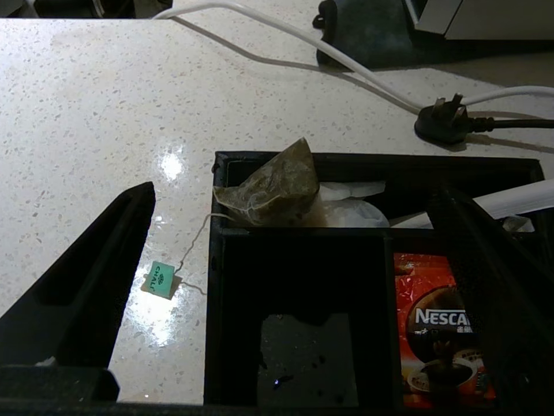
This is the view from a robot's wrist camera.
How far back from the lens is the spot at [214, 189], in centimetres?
16.7
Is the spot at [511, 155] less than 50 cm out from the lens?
Yes.
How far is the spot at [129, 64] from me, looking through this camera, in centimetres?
33.1
